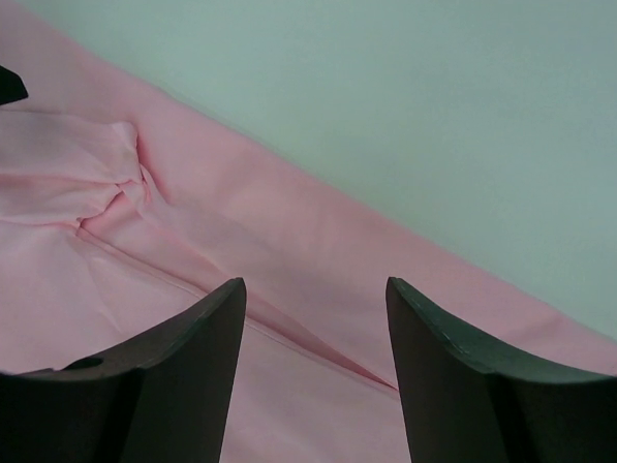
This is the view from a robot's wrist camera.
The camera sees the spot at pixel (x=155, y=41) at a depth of 13.8 inches.
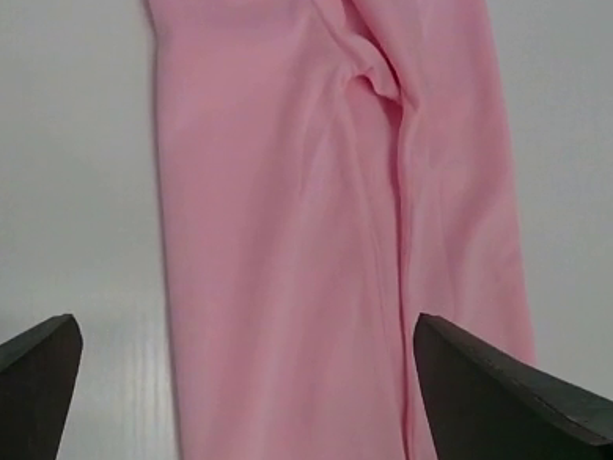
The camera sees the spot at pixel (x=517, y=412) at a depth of 3.7 inches.
